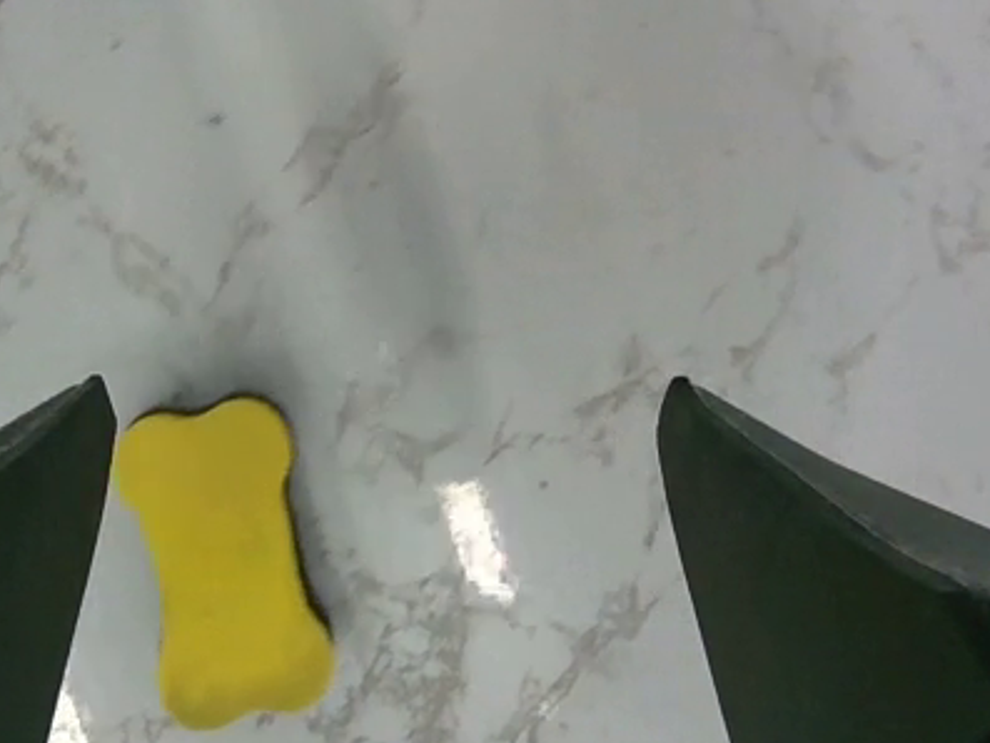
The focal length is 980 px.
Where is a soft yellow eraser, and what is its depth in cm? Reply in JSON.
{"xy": [245, 647], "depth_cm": 21.5}
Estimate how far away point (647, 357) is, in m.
0.244
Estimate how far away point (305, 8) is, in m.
0.233
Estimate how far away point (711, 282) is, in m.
0.246
